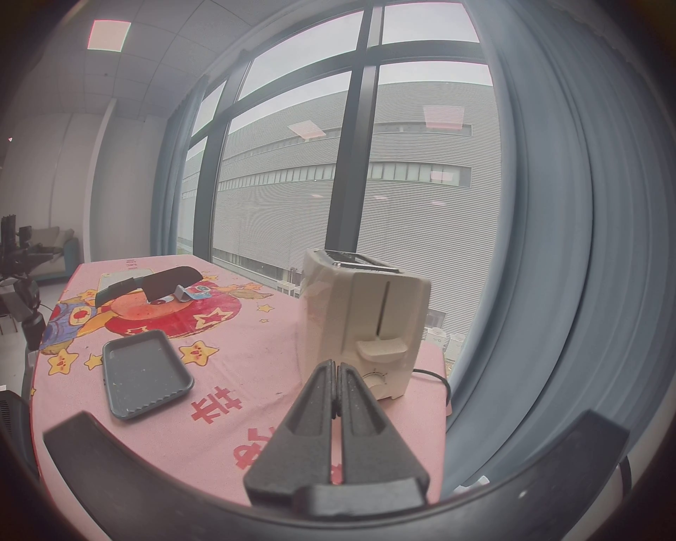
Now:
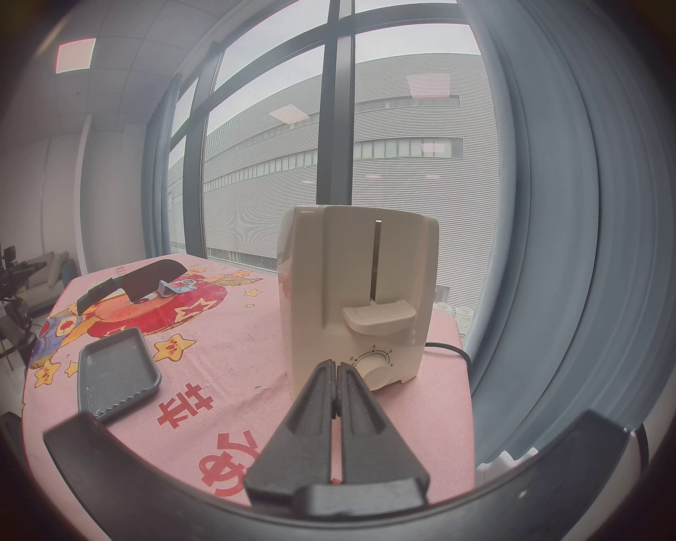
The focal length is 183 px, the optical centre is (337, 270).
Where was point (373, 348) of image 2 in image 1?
[374, 370]
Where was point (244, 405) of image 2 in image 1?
[269, 408]
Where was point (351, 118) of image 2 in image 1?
[365, 139]
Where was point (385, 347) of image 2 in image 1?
[382, 370]
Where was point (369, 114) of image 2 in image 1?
[383, 136]
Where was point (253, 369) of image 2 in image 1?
[273, 378]
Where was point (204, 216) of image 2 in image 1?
[213, 216]
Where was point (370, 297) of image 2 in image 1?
[376, 334]
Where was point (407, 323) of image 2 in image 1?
[400, 355]
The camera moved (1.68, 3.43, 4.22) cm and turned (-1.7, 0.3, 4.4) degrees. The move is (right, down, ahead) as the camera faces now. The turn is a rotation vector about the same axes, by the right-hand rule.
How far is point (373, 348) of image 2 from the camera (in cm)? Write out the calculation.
Same point in image 1: (374, 370)
Lens distortion: too large to triangulate
Depth: about 13.2 cm
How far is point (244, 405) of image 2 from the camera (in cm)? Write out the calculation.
Same point in image 1: (269, 408)
Lens distortion: too large to triangulate
Depth: about 12.8 cm
